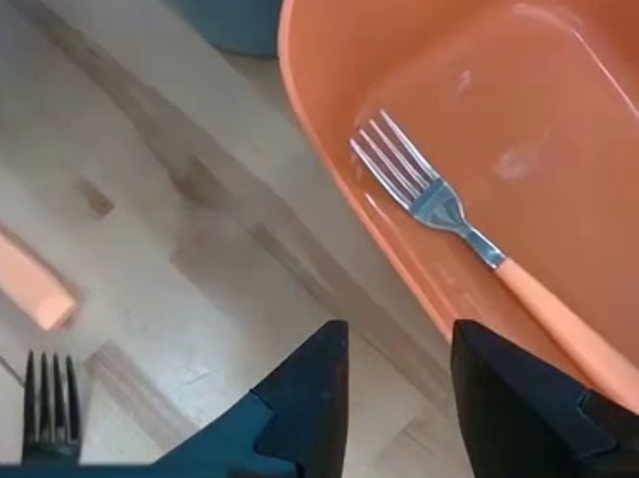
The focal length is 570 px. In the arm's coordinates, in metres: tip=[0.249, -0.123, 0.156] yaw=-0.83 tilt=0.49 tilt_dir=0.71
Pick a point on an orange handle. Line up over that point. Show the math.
Orange handle: pixel (503, 266)
Spot straight below the gripper: (378, 339)
Gap right in the picture ≈ 0.059 m
Gap up in the picture ≈ 0.034 m
Picture right, in the arm's axes = (cos(yaw), sin(yaw)) = (cos(-0.83), sin(-0.83)) = (0.675, -0.738)
Picture up, in the arm's axes = (-sin(yaw), cos(yaw)) = (0.738, 0.675)
Move = gap right × picture right + gap up × picture up = 0.059 × (0.675, -0.738) + 0.034 × (0.738, 0.675) = (0.065, -0.021) m
Goal = tip + move = (0.249, -0.123) + (0.065, -0.021) = (0.314, -0.144) m
Length of the move = √(0.065² + (-0.021)²) = 0.068 m
Lined up before the move (within 0.02 m)? 0.068 ≥ 0.02, so no
